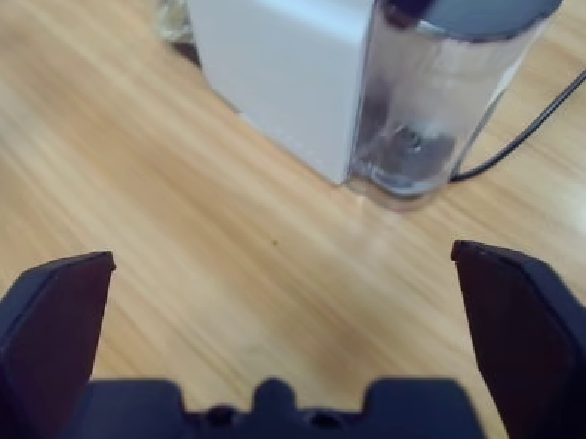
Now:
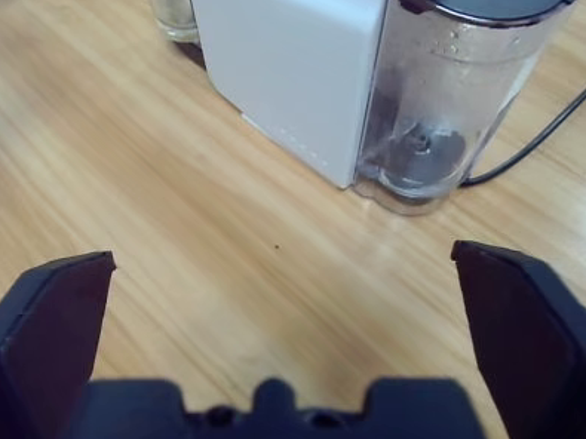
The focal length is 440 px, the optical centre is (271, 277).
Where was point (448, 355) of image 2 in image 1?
[442, 345]
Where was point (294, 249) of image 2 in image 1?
[292, 246]
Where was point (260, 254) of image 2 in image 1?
[259, 250]
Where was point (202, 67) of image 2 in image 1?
[197, 66]
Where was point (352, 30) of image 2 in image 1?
[341, 42]
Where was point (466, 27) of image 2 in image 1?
[448, 41]
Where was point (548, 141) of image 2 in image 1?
[535, 134]
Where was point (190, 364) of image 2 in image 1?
[196, 356]
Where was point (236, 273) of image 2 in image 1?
[237, 270]
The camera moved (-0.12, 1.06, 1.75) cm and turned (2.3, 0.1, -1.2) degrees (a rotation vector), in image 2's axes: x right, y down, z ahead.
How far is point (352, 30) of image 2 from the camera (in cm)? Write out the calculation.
In image 1: (341, 42)
Lens distortion: small
Without the rotation = (341, 42) rotated by (-2.3, -0.1, 1.2) degrees = (343, 66)
Disparity in y = 66 - 30 = 36 px
Pixels from centre = 66 - 277 = -211 px
Depth = (focal length * move down - pixels from centre * move ahead) / disparity = (440 * 1.06 - (-211) * 1.75) / 36 = (466.4 - (-369.25)) / 36 = 835.65 / 36 = 23.2 cm
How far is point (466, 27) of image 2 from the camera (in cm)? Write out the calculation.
In image 1: (448, 41)
Lens distortion: small
Without the rotation = (448, 41) rotated by (-2.3, -0.1, 1.2) degrees = (448, 67)
Disparity in y = 67 - 27 = 40 px
Pixels from centre = 67 - 277 = -210 px
Depth = (focal length * move down - pixels from centre * move ahead) / disparity = (440 * 1.06 - (-210) * 1.75) / 40 = (466.4 - (-367.5)) / 40 = 833.9 / 40 = 20.8 cm
